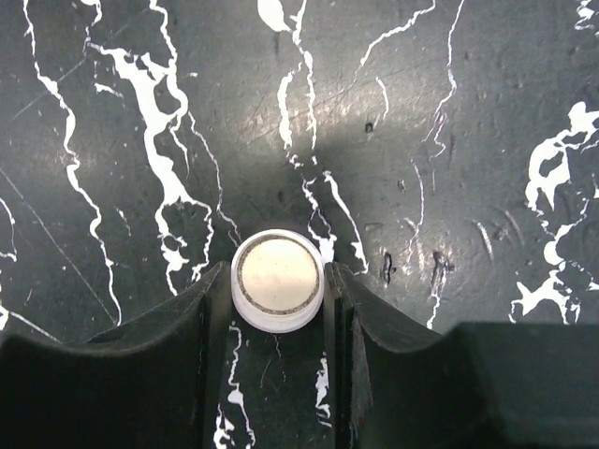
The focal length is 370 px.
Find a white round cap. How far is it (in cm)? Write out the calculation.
Pixel: (277, 270)
Opposite edges: (277, 229), (277, 332)
Size in the image = 332 - 229 = 103 px
Actual size ≈ 4.0 cm
Distance from the camera = focal length · actual size / size in the image = 370 · 4.0 / 103 = 14.4 cm
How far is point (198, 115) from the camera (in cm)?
14.4
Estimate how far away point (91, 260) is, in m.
0.158
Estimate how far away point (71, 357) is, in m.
0.032
